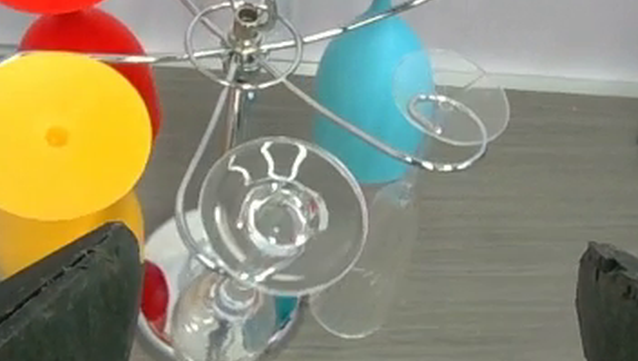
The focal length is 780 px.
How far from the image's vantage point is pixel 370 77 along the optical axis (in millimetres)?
459

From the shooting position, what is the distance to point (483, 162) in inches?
30.26

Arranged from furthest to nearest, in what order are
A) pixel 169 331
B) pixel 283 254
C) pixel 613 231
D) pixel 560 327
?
pixel 613 231, pixel 560 327, pixel 169 331, pixel 283 254

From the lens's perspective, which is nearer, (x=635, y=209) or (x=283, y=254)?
(x=283, y=254)

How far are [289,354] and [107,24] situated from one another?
33.6cm

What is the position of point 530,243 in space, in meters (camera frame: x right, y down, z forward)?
(0.200, 0.060, 0.727)

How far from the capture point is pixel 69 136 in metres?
0.329

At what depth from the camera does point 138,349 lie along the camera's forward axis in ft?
2.073

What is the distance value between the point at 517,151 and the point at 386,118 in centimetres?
35.9

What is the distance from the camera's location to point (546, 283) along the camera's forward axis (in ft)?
2.326

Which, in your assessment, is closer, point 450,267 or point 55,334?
point 55,334

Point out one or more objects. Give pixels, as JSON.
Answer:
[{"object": "chrome wine glass rack", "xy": [243, 42]}]

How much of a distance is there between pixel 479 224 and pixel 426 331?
0.121 meters

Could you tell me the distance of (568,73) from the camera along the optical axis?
0.844 metres

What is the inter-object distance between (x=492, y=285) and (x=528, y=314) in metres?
0.041

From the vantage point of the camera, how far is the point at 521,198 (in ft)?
2.468

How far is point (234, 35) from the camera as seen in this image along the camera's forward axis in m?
0.381

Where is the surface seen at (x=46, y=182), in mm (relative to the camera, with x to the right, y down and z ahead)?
(-106, 1, 316)
